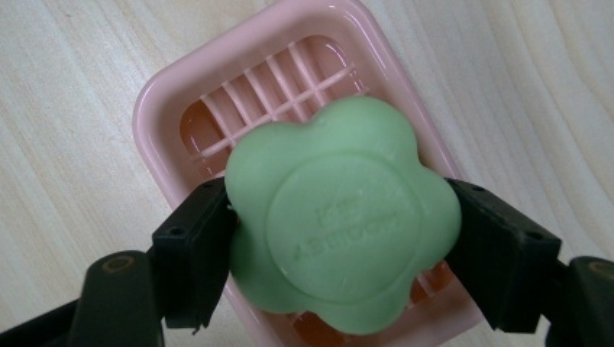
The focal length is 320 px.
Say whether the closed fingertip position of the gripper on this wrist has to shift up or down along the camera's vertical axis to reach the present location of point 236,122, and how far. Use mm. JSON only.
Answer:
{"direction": "up", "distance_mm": 25}

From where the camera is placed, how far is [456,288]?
111 mm

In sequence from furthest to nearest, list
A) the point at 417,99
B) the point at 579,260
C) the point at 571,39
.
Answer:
the point at 571,39 > the point at 417,99 > the point at 579,260

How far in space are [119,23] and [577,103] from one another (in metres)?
0.19

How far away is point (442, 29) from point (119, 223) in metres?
0.16

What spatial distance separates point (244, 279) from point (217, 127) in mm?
64

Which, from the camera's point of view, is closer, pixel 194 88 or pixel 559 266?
pixel 559 266

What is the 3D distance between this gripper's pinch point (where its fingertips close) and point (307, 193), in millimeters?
47

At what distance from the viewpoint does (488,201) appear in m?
0.08

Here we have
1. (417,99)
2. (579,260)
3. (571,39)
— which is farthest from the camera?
(571,39)

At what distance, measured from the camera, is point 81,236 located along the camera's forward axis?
13.5cm

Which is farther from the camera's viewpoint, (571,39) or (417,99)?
(571,39)

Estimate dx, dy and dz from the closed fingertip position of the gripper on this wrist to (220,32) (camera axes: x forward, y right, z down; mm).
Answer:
(15, -44, -64)

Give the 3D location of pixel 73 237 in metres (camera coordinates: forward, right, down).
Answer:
(0.135, -0.101, 0.028)

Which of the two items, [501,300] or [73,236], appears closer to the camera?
[501,300]

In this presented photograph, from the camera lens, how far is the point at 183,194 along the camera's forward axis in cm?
9.9

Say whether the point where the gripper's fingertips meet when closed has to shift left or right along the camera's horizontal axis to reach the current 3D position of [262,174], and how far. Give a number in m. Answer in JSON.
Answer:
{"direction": "left", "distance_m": 0.018}

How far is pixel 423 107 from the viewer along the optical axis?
98 millimetres

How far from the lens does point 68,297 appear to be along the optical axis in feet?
0.45

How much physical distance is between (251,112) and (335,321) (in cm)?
7.4

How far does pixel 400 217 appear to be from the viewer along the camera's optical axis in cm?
6.6

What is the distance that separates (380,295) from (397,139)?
0.112 ft

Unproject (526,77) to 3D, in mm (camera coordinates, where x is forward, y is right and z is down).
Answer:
(128, 90, -39)

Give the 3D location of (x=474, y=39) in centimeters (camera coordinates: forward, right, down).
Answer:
(12.7, 6.8, -5.4)

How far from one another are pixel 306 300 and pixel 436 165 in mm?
56

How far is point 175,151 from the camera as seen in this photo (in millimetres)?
101

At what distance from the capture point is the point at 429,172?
2.84 inches
